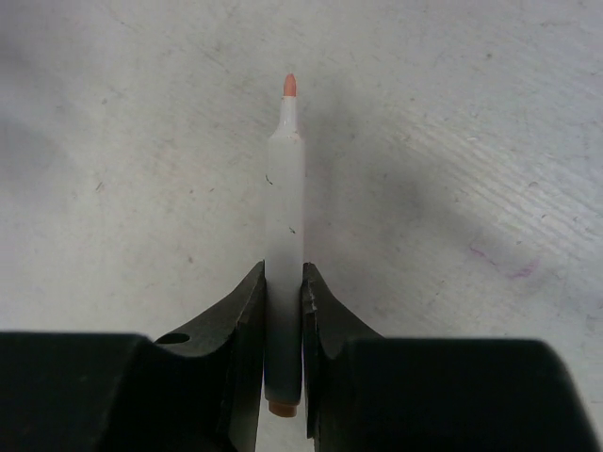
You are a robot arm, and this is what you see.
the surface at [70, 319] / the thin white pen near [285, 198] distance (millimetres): 180
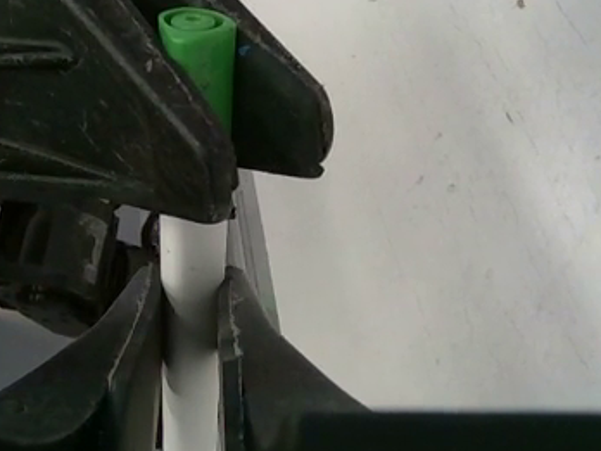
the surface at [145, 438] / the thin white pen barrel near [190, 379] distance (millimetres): 43
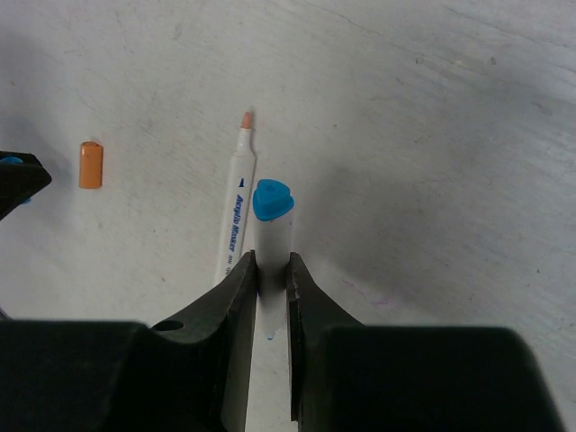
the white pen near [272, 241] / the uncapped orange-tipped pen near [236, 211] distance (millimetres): 65
